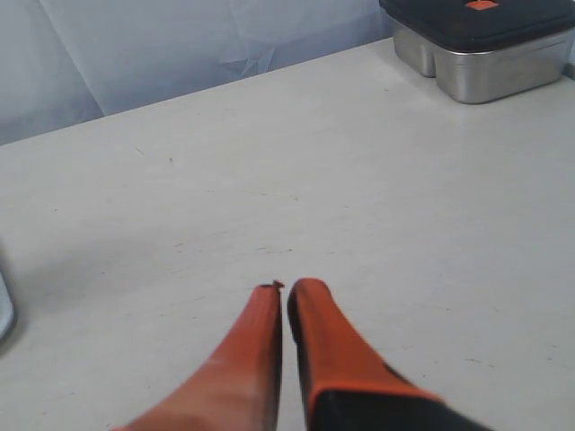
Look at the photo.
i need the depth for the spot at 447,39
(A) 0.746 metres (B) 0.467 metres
B
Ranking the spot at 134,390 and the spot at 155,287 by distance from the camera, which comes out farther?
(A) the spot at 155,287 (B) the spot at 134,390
A
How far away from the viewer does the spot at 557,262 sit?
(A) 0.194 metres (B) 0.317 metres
B
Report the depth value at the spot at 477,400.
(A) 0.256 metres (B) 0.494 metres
A
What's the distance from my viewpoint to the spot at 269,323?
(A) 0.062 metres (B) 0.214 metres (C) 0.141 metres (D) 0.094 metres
D
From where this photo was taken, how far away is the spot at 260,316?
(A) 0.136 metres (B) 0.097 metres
B
